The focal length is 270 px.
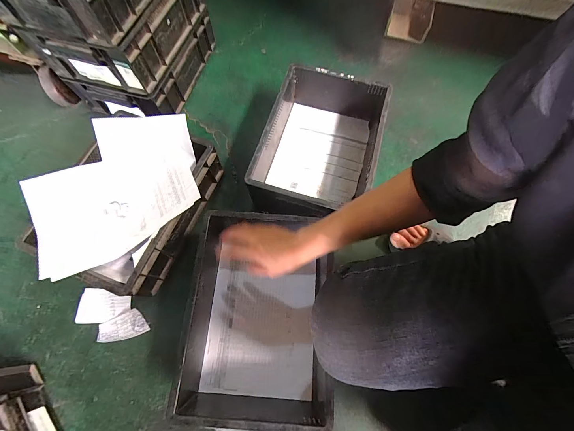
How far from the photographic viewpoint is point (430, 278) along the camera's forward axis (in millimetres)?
282

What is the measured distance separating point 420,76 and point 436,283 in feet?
2.24

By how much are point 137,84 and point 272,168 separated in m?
0.34

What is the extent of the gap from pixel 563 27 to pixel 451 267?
0.21 meters

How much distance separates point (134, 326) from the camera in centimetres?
55.1

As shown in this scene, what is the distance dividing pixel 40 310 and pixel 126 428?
0.992 feet

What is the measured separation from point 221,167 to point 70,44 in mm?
358

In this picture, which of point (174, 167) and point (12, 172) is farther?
point (12, 172)

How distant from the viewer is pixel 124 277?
530 millimetres

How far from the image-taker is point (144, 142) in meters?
0.58

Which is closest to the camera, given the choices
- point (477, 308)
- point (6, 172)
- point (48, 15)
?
point (477, 308)

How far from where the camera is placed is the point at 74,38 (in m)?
0.51

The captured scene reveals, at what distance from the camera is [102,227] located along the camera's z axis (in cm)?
51.5

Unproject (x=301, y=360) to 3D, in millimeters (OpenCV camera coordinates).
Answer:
(28, 280, 521)

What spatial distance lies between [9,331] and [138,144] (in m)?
0.47

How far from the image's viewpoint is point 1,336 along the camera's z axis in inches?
21.92

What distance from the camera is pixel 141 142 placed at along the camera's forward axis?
1.890 feet

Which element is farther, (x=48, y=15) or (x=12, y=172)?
(x=12, y=172)

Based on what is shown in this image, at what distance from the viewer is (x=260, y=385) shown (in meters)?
0.51

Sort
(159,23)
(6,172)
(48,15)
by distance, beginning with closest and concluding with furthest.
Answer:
(48,15) < (159,23) < (6,172)

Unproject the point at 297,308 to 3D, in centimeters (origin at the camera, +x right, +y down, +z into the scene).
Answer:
(2.1, 19.2, 55.8)

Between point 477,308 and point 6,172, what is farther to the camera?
point 6,172

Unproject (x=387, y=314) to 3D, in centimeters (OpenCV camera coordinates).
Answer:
(9.9, 9.7, 26.6)
